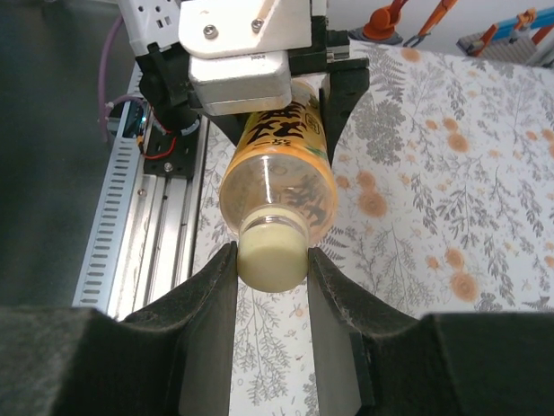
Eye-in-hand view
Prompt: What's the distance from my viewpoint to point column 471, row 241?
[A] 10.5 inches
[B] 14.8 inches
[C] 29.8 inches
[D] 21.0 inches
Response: D

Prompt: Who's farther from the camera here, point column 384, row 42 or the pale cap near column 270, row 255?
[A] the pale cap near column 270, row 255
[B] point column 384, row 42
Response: B

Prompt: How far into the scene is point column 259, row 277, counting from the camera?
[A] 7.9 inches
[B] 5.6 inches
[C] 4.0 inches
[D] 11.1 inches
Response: B

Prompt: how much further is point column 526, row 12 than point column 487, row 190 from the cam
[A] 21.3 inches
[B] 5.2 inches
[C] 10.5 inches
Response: B

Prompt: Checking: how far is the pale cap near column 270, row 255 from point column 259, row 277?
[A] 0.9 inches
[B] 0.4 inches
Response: B

